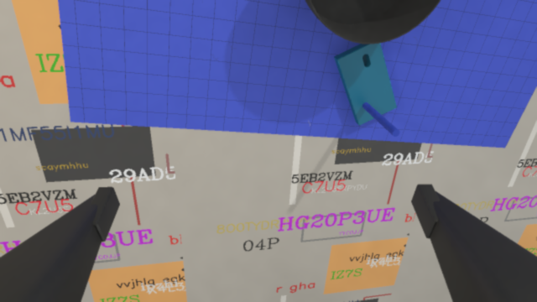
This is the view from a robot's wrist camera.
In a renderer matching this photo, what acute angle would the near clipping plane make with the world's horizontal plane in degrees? ~31°
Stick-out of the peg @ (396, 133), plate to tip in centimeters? ~5.2 cm
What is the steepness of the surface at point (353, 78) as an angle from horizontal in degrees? ~0°
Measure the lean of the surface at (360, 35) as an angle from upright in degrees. ~7°
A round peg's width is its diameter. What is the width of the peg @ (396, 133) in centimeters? ~0.5 cm
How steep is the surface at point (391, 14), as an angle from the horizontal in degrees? ~80°
